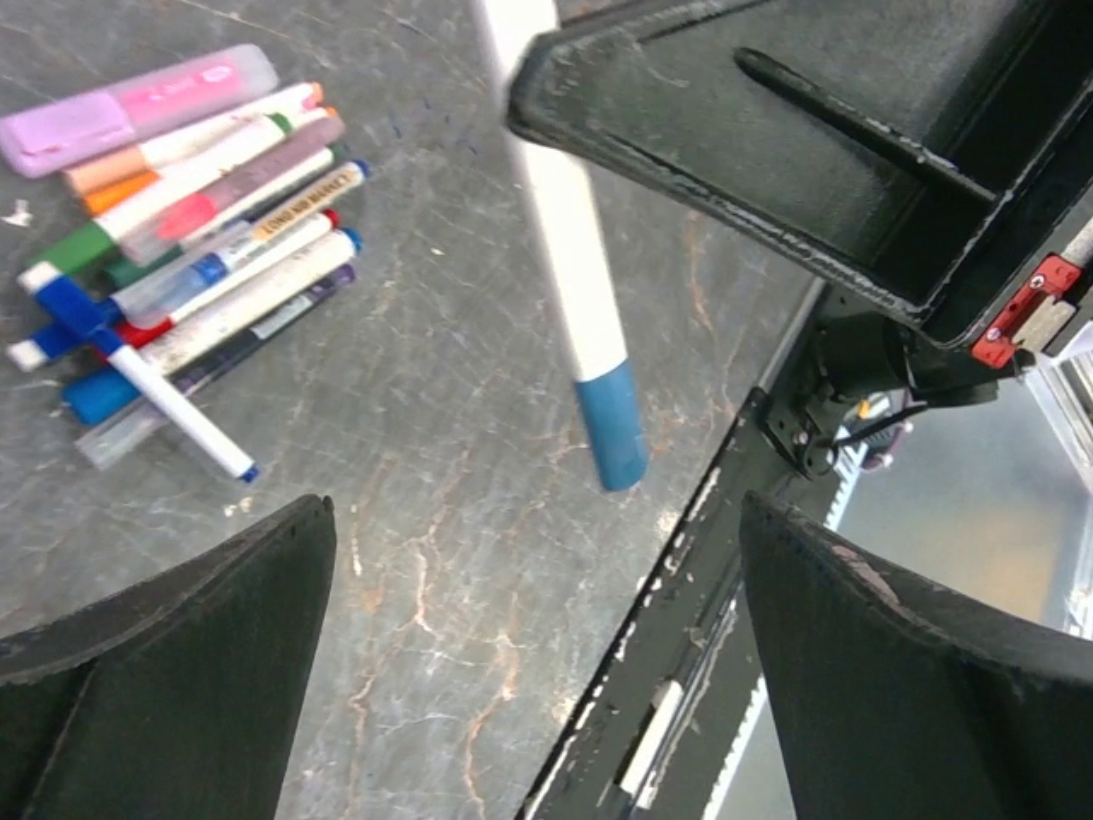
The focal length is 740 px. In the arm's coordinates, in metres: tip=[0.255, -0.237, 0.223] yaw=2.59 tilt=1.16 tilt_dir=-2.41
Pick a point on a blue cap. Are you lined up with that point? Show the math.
Blue cap: at (101, 393)
Spot straight below the gripper: (271, 531)
Error right in the picture ~ -0.071 m
Error up in the picture ~ 0.051 m
Picture right, in the arm's axes = (cos(yaw), sin(yaw)) = (cos(2.59), sin(2.59)) = (-0.852, 0.524)
Picture up, in the arm's axes = (-sin(yaw), cos(yaw)) = (-0.524, -0.852)
Move = error right * picture right + error up * picture up = -0.071 * (-0.852, 0.524) + 0.051 * (-0.524, -0.852) = (0.034, -0.081) m
Target = tip + move = (0.255, -0.237) + (0.034, -0.081) = (0.289, -0.318) m
Length of the move = sqrt(0.034**2 + (-0.081)**2) = 0.088 m
Lined up (within 0.02 m)? 0.088 >= 0.02, so no
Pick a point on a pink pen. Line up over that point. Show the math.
Pink pen: at (91, 123)
Spot straight below the gripper: (271, 531)
Error right in the picture ~ -0.085 m
Error up in the picture ~ 0.157 m
Picture right, in the arm's axes = (cos(yaw), sin(yaw)) = (cos(2.59), sin(2.59)) = (-0.852, 0.524)
Picture up, in the arm's axes = (-sin(yaw), cos(yaw)) = (-0.524, -0.852)
Move = error right * picture right + error up * picture up = -0.085 * (-0.852, 0.524) + 0.157 * (-0.524, -0.852) = (-0.010, -0.178) m
Target = tip + move = (0.255, -0.237) + (-0.010, -0.178) = (0.245, -0.415) m
Length of the move = sqrt((-0.010)**2 + (-0.178)**2) = 0.178 m
Already lined up (within 0.02 m)? 0.178 >= 0.02, so no
